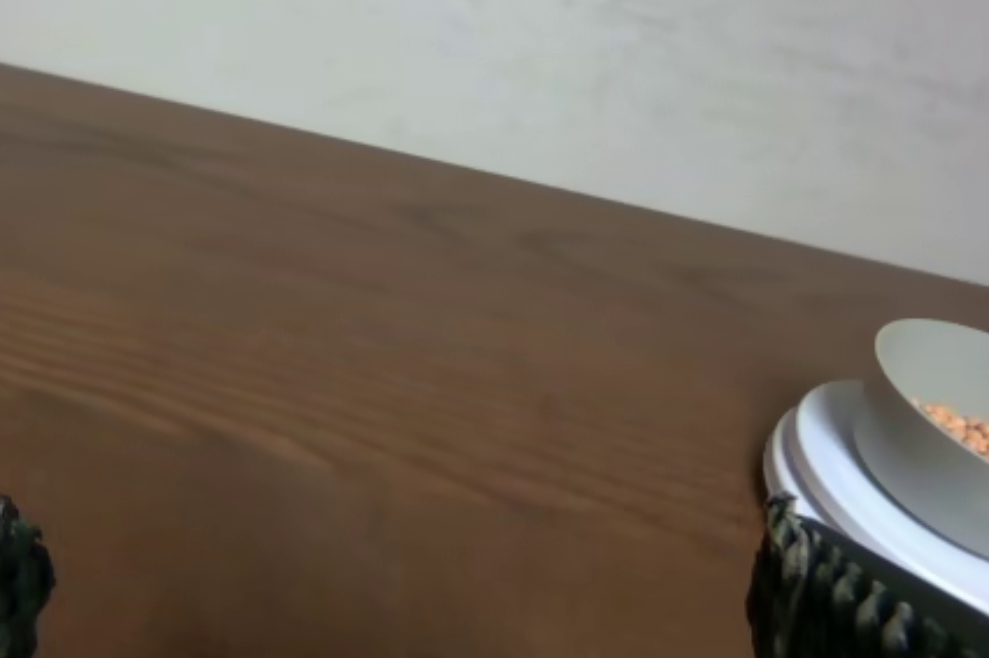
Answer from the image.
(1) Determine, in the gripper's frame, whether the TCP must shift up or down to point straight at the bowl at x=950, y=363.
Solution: Down.
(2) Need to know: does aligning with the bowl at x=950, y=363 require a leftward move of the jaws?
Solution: No.
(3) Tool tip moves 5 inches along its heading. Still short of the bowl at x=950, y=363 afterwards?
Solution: Yes.
